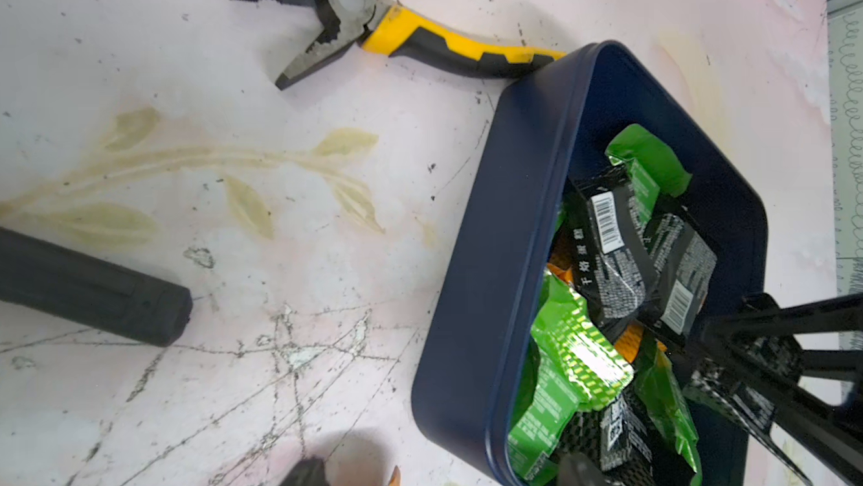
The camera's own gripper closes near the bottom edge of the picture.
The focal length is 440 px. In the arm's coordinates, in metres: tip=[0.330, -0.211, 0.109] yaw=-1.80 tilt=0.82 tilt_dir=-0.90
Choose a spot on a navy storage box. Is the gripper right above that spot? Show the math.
Navy storage box: pixel (565, 110)
Going straight down, the gripper lands at: (312, 405)
Error right in the image ~ 0.086 m
Error up in the image ~ 0.111 m
Image right, in the arm's axes = (cos(yaw), sin(yaw)) = (cos(-1.80), sin(-1.80)) = (-0.227, -0.974)
Image up, in the arm's axes = (-sin(yaw), cos(yaw)) = (0.974, -0.227)
Move = error right * image right + error up * image up = 0.086 * (-0.227, -0.974) + 0.111 * (0.974, -0.227) = (0.089, -0.109) m
Target = tip + move = (0.330, -0.211) + (0.089, -0.109) = (0.419, -0.320) m
Length of the move = sqrt(0.089**2 + (-0.109)**2) = 0.141 m
Lined up (within 0.02 m)? 0.141 >= 0.02, so no
